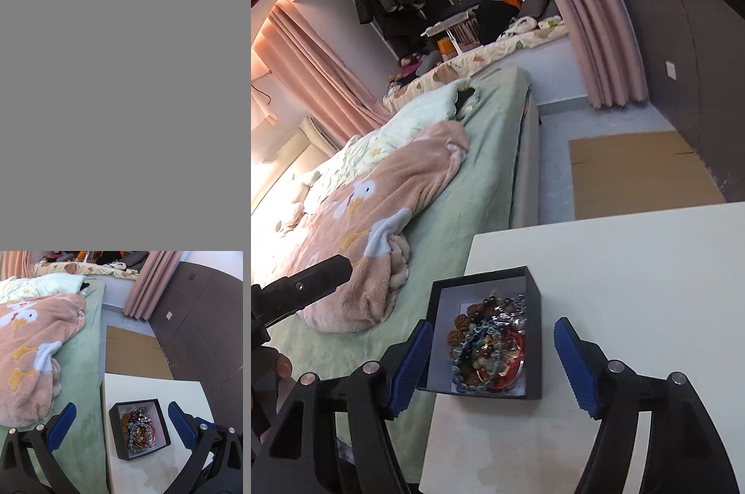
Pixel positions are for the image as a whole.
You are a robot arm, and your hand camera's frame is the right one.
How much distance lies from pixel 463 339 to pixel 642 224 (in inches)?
9.73

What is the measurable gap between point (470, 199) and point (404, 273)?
0.597 feet

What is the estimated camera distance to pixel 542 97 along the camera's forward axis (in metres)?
1.409

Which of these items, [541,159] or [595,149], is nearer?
[595,149]

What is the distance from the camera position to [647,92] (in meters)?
1.080

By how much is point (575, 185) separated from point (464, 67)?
1178 mm

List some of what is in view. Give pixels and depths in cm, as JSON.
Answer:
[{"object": "jewelry", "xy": [490, 348], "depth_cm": 20.7}]

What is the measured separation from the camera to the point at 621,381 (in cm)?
6.3

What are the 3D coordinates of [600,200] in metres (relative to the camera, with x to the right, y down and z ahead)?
(0.414, -0.192, 0.873)

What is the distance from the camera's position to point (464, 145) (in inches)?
21.96

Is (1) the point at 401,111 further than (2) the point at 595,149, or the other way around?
(2) the point at 595,149

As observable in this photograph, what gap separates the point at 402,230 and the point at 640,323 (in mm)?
445

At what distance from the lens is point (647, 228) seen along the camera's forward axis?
0.241 metres

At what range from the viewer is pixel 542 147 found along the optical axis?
4.136 feet

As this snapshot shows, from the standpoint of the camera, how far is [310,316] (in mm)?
347

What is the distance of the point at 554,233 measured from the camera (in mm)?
295

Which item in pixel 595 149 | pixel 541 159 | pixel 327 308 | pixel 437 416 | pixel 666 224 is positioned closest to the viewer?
pixel 437 416

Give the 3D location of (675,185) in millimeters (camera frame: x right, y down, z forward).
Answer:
(739, -267, 747)
